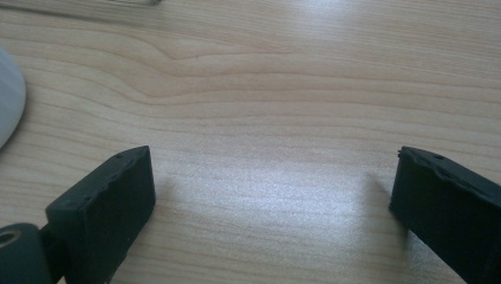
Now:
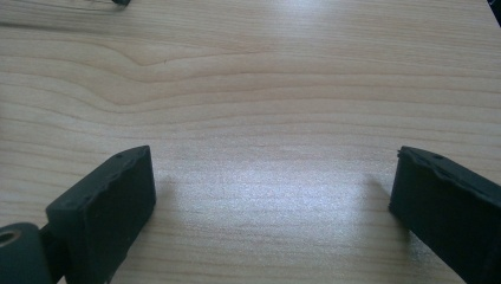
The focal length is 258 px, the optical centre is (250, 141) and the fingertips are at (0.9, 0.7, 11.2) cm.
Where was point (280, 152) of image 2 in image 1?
[309, 154]
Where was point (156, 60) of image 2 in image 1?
[188, 55]
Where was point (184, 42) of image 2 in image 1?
[216, 38]
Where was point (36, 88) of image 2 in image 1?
[72, 75]
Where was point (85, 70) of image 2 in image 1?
[119, 61]
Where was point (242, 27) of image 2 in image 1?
[275, 27]
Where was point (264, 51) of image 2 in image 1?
[295, 52]
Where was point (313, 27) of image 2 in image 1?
[346, 31]
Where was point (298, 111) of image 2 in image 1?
[328, 115]
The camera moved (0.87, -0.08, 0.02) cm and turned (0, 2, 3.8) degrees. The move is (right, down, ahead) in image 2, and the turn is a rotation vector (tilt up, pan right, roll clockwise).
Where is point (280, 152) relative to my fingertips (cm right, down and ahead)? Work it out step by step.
Match in image 1: (309, 154)
Lens distortion: small
With the camera's turn undone = (309, 154) rotated by (0, -2, -3.8) degrees = (300, 150)
Shift in x = 300 - 280 = 20 px
Pixels from centre = 300 - 250 = 50 px
Depth = (focal length · move right - pixels from centre · move ahead) / shift = (258 · 0.87 - 50 · 0.02) / 20 = (224.46 - 1) / 20 = 223.46 / 20 = 11.2 cm
Right of the camera = (x - centre x) · depth / focal length = (280 - 250) · 11.2 / 258 = 1.3 cm
Down from the camera = (y - centre y) · depth / focal length = (152 - 141) · 11.2 / 258 = 0.5 cm
From the fingertips = (right, down, depth) - fingertips = (1.3, 0.5, 11.2) - (0.9, 0.7, 11.2) = (0.4, -0.2, 0.0) cm
Would the fingertips close on that exact spot? yes
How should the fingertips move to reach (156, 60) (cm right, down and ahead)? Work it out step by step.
Match in image 1: (188, 55)
Lens distortion: small
With the camera's turn undone = (188, 55) rotated by (0, -2, -3.8) degrees = (173, 59)
Shift in x = 173 - 156 = 17 px
Pixels from centre = 173 - 250 = -77 px
Depth = (focal length · move right - pixels from centre · move ahead) / shift = (258 · 0.87 - (-77) · 0.02) / 17 = (224.46 - (-1.54)) / 17 = 226 / 17 = 13.3 cm
Right of the camera = (x - centre x) · depth / focal length = (156 - 250) · 13.3 / 258 = -4.8 cm
Down from the camera = (y - centre y) · depth / focal length = (60 - 141) · 13.3 / 258 = -4.2 cm
From the fingertips = (right, down, depth) - fingertips = (-4.8, -4.2, 13.3) - (0.9, 0.7, 11.2) = (-5.7, -4.9, 2.1) cm
Would the fingertips close on that exact spot? no
